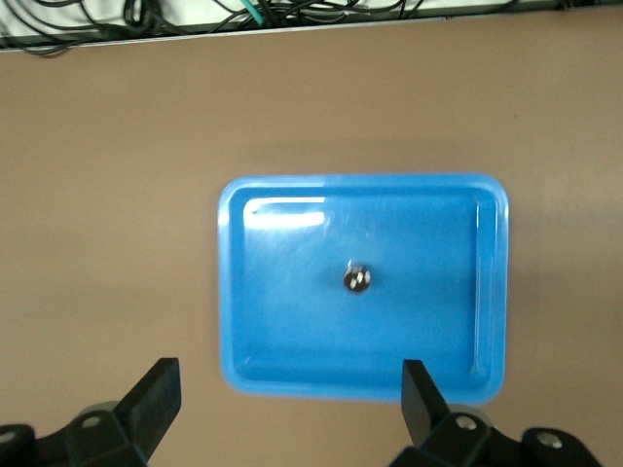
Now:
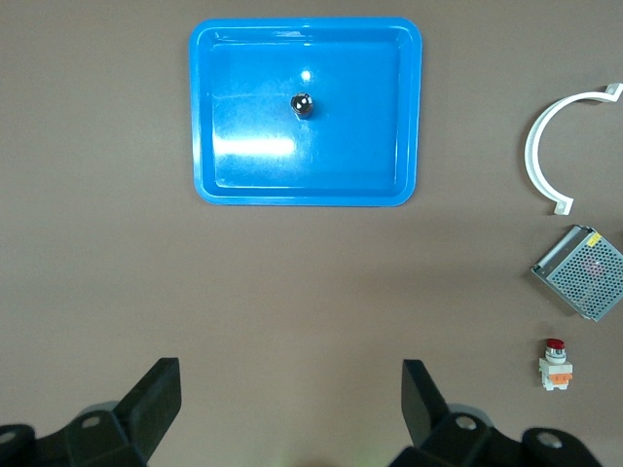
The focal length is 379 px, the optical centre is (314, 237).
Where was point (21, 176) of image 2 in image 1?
[19, 345]
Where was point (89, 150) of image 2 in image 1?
[98, 317]
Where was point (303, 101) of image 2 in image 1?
[358, 278]
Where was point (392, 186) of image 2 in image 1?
[472, 373]
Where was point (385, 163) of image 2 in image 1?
[461, 344]
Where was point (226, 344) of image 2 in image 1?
out of view
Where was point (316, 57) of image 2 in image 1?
[373, 215]
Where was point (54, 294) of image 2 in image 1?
out of view
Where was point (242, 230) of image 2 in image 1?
[278, 419]
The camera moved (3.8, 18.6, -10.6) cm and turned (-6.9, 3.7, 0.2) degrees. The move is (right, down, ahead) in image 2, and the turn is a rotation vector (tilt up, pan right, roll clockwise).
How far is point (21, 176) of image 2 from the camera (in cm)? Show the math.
Match in image 1: (19, 345)
Lens distortion: small
Corrected for the turn = (19, 345) rotated by (6.9, -3.7, -0.2) degrees = (-13, 303)
Disparity in y = 303 - 176 = 127 px
Pixels from centre = 303 - 237 = 66 px
Depth = (focal length * move down - pixels from centre * move ahead) / disparity = (379 * 18.6 - 66 * (-10.6)) / 127 = (7049.4 - (-699.6)) / 127 = 7749 / 127 = 61.0 cm
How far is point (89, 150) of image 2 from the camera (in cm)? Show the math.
Match in image 1: (98, 317)
Lens distortion: small
Corrected for the turn = (98, 317) rotated by (6.9, -3.7, -0.2) degrees = (69, 273)
Disparity in y = 273 - 150 = 123 px
Pixels from centre = 273 - 237 = 36 px
Depth = (focal length * move down - pixels from centre * move ahead) / disparity = (379 * 18.6 - 36 * (-10.6)) / 123 = (7049.4 - (-381.6)) / 123 = 7431 / 123 = 60.4 cm
